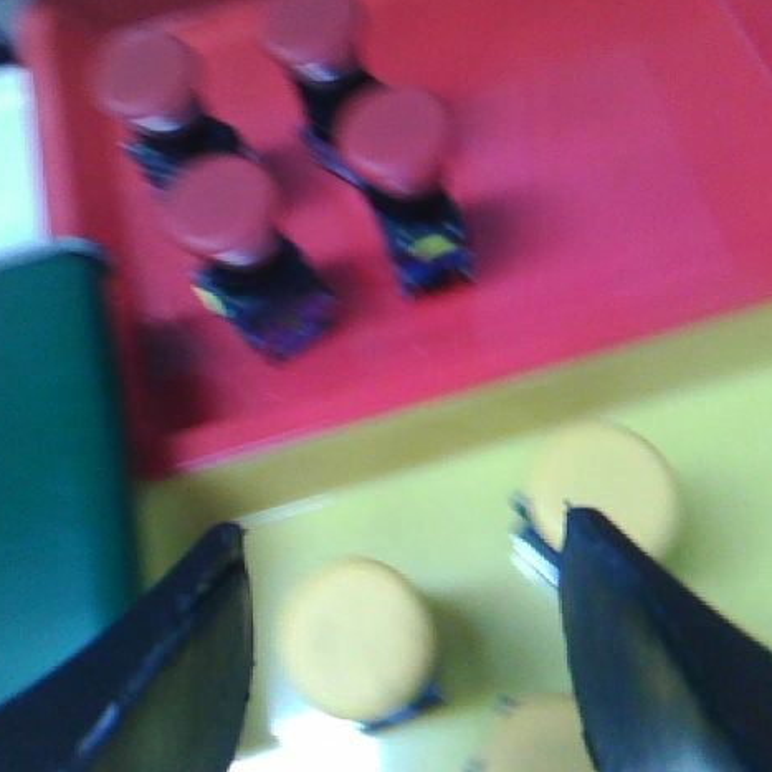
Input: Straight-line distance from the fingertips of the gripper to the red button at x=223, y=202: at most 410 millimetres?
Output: yes
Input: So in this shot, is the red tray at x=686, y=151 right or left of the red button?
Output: right
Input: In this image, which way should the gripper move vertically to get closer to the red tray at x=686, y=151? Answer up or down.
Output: up
